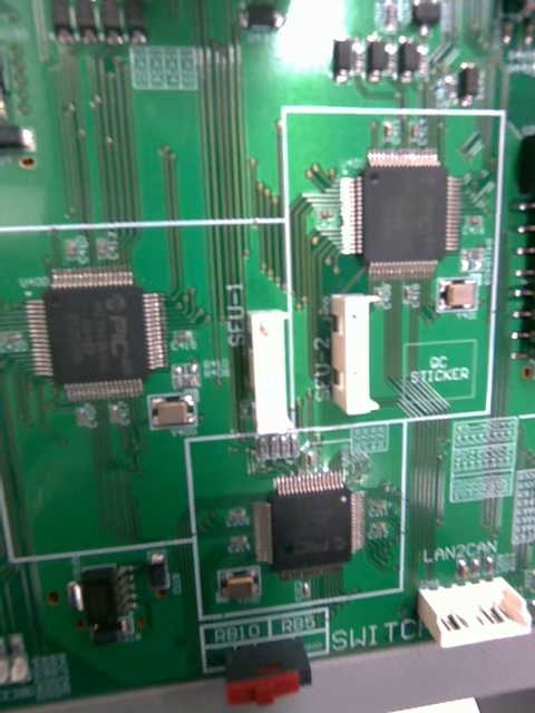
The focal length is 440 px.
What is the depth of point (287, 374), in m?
0.049
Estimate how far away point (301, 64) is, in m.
0.044
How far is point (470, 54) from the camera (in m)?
0.046
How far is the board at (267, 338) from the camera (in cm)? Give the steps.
True size ≈ 7.2 cm
Endpoints: (267, 6), (267, 642)
Size in pixels = 642 - 6 = 636 px
Depth = focal length × true size / size in pixels = 440 × 7.2 / 636 = 5.0 cm
